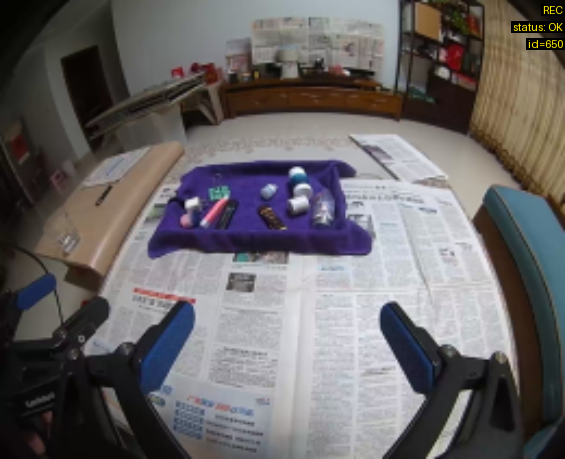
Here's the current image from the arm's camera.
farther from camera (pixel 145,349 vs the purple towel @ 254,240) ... The purple towel @ 254,240
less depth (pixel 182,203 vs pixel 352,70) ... Pixel 182,203
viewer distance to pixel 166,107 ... 1.030 meters
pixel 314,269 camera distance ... 0.325 meters
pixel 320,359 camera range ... 0.240 meters
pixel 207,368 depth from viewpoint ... 0.236 meters
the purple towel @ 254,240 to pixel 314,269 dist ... 0.102 meters
